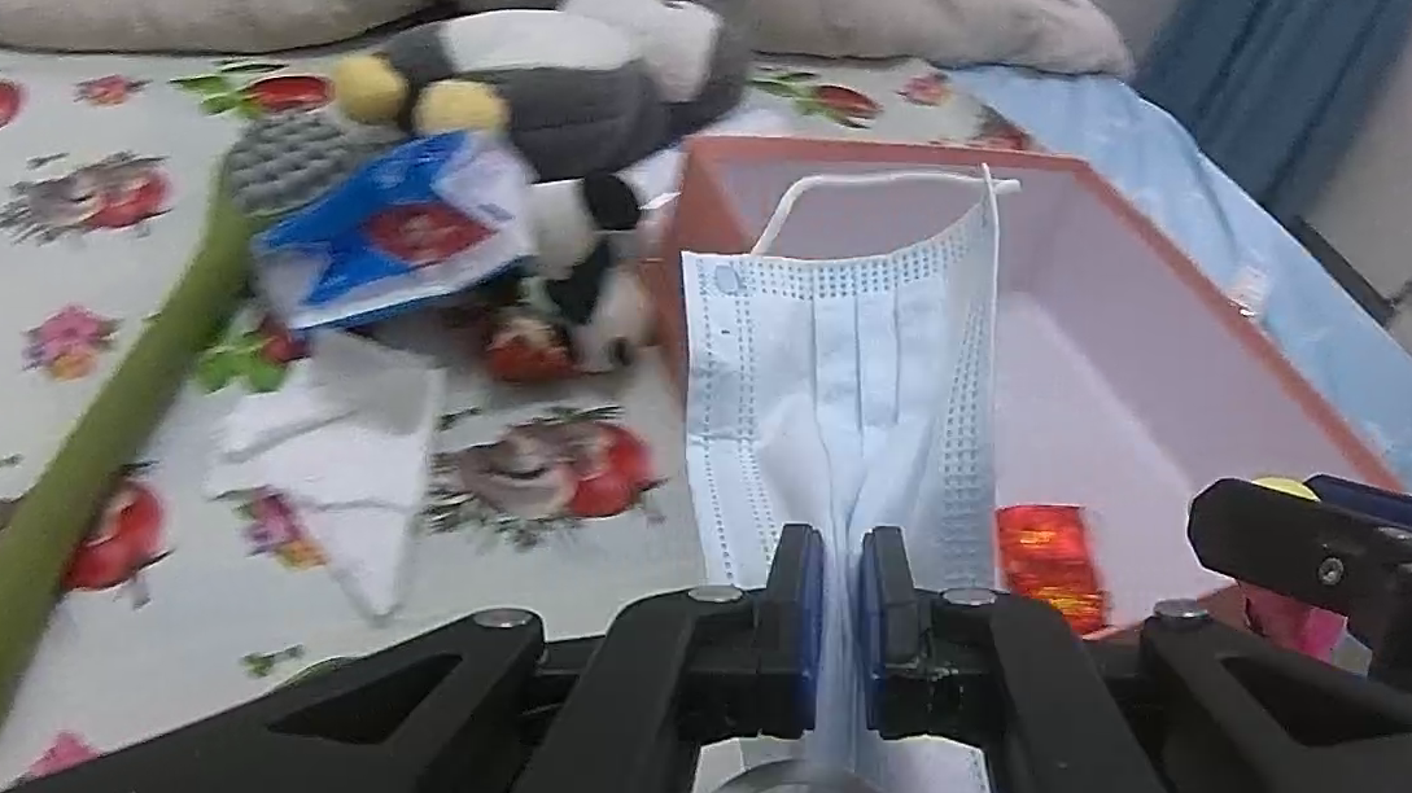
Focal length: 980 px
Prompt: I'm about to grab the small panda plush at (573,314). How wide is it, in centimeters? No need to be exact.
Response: 8 centimeters.

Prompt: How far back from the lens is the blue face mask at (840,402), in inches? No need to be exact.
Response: 6 inches.

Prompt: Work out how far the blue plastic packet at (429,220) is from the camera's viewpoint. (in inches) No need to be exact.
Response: 18 inches.

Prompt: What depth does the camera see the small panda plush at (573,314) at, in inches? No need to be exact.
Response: 20 inches.

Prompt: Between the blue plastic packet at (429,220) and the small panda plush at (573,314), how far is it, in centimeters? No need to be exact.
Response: 9 centimeters.

